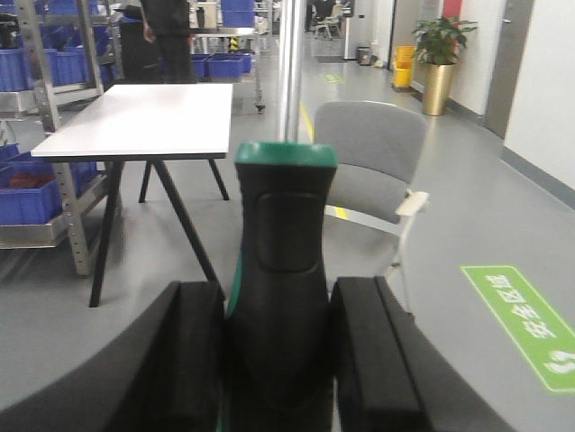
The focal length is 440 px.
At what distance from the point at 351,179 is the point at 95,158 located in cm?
90.7

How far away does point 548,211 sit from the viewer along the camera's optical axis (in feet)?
8.985

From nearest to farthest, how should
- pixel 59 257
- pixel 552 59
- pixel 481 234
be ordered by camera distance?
pixel 59 257 → pixel 481 234 → pixel 552 59

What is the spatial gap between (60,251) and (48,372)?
0.832 m

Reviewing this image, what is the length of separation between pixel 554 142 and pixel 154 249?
8.354 feet

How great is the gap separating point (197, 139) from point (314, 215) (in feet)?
5.279

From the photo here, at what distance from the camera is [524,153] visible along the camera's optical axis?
3.189 m

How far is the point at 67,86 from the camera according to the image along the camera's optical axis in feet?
6.565

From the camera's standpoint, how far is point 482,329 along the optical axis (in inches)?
70.38

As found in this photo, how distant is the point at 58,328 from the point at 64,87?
1041mm

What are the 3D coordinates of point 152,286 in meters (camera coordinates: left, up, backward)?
(0.596, -0.311, -1.983)

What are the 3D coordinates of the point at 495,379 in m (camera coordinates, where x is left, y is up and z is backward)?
(-0.706, -0.554, -1.571)

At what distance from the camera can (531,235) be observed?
2.464 meters

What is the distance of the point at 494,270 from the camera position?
216.1 centimetres

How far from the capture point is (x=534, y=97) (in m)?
3.069

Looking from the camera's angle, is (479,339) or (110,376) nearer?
(110,376)

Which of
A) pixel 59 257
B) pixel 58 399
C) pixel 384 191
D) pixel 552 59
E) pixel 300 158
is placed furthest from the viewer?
pixel 552 59

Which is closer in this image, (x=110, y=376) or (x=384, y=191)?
(x=110, y=376)

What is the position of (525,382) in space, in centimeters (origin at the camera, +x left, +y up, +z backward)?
(-80.4, -56.2, -156.0)

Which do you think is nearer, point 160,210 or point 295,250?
point 295,250

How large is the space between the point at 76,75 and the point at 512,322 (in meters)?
2.192

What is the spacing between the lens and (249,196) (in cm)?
9.8

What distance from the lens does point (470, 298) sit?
1.965m
